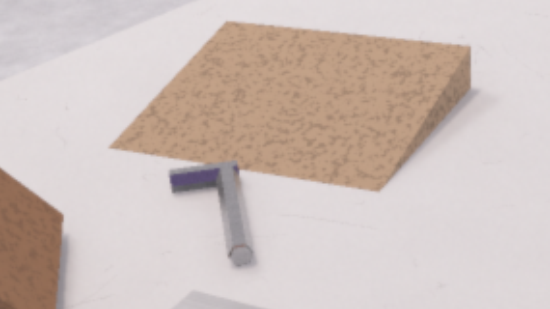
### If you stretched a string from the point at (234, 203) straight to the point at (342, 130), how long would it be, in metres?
0.071 meters

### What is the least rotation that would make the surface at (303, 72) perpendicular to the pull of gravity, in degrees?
11 degrees

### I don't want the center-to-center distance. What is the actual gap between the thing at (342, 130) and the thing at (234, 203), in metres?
0.006 meters

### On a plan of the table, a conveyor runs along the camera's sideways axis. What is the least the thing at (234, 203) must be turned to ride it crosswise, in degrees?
3 degrees

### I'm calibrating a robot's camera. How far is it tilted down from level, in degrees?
26 degrees

